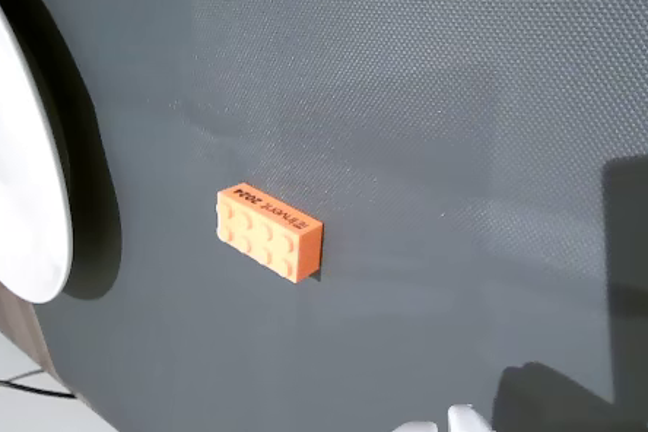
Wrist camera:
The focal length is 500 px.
Q: Range to the plate at (9, 151) (centimetres)? Tell me briefly.
A: The scene depth at the plate at (9, 151) is 25.9 cm.
Q: How broad is the lego block at (269, 228) (centimetres)? Tell me briefly.
A: Width-wise, the lego block at (269, 228) comes in at 2.0 cm.
Q: Using depth, how far is the lego block at (269, 228) from the plate at (9, 151) (centimetres)? Answer in a sentence.
A: The lego block at (269, 228) and the plate at (9, 151) are 19.3 cm apart.
Q: Work out how far the lego block at (269, 228) is from the camera's viewpoint. Answer in centimetres. Answer in a sentence.
A: The lego block at (269, 228) is at a depth of 15.4 cm.
